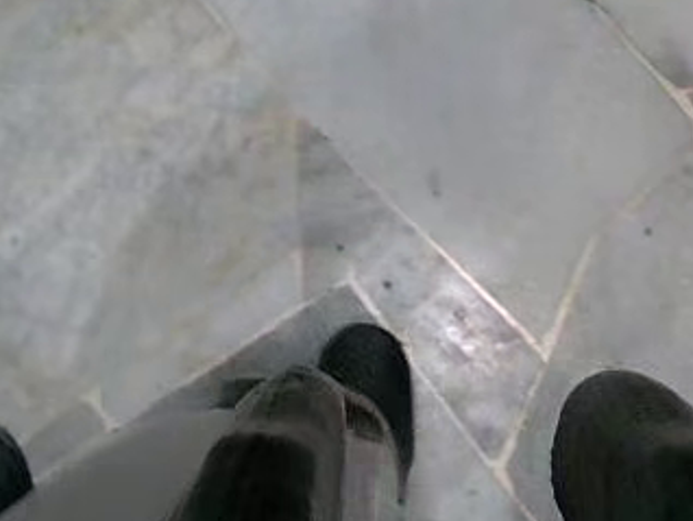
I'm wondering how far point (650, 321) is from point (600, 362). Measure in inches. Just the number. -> 1.8
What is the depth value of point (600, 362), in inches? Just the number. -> 24.5
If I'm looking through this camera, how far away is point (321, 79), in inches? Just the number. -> 25.9
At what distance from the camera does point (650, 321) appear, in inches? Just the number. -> 24.6
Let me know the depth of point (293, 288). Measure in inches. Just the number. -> 25.3
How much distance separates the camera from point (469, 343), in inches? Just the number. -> 24.8
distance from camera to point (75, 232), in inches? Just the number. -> 25.8
